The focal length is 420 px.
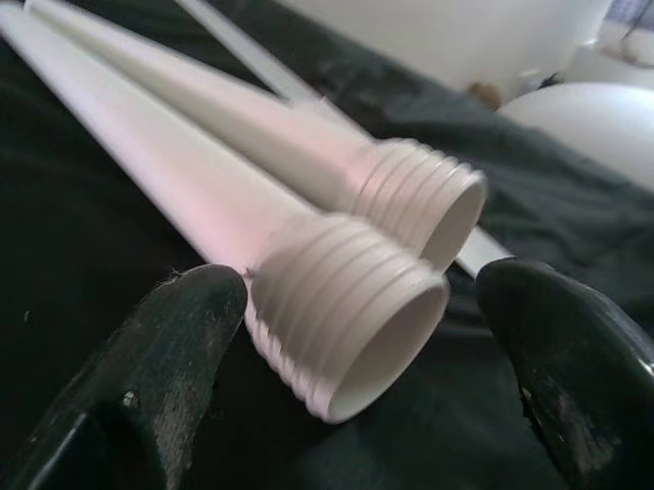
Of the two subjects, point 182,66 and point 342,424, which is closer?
point 342,424

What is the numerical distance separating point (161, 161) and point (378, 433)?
0.403 feet

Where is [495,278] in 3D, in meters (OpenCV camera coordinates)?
(0.037, 0.009, 0.091)

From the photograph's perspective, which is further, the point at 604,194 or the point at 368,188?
the point at 604,194

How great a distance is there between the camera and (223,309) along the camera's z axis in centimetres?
8.4

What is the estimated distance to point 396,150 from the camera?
144mm

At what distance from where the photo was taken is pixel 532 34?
0.82m

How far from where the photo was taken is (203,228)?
133mm

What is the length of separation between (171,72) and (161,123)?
4.5cm

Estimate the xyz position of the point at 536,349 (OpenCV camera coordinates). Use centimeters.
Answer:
(3.8, 2.0, 7.4)

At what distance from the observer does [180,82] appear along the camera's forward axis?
196mm

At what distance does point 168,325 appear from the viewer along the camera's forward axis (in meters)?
0.07

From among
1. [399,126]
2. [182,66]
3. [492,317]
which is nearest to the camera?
[492,317]

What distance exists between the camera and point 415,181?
0.435 feet

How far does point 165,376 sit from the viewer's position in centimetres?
6.1

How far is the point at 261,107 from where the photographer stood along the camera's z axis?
0.580 ft

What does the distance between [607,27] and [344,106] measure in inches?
36.14

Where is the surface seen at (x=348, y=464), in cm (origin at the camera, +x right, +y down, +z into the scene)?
(0.6, 6.4, 11.6)

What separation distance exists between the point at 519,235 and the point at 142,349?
0.647ft

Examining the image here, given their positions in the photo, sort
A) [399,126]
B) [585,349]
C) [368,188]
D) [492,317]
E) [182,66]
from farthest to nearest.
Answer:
[399,126]
[182,66]
[368,188]
[492,317]
[585,349]

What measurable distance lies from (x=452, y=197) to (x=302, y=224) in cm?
4.8

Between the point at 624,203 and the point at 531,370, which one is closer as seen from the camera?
the point at 531,370

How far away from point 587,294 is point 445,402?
74 mm
